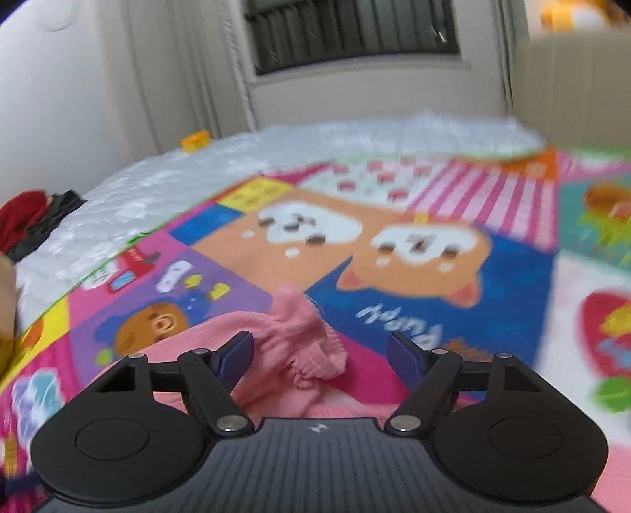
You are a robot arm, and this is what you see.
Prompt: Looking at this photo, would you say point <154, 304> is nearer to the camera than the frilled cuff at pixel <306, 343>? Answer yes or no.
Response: No

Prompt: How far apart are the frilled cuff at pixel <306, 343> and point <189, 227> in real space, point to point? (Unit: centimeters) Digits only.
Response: 33.9

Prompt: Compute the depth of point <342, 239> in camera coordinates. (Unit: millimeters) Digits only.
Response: 309

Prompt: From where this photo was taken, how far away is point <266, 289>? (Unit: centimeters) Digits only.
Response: 25.8

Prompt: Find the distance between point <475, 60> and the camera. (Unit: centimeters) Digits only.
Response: 123.3

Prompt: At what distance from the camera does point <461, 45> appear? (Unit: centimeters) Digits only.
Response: 121.0

